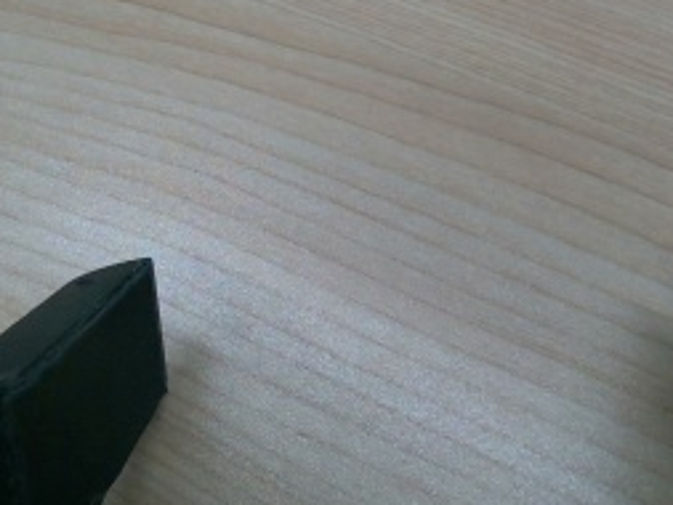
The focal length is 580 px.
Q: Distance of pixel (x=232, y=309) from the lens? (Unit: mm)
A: 107 mm
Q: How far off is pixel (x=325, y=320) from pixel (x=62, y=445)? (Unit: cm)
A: 5.0 cm
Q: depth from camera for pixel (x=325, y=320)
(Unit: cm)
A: 10.5 cm
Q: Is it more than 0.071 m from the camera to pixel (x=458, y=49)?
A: Yes
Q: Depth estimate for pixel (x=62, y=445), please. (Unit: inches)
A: 2.5 in
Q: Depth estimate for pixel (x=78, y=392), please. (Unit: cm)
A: 6.6 cm
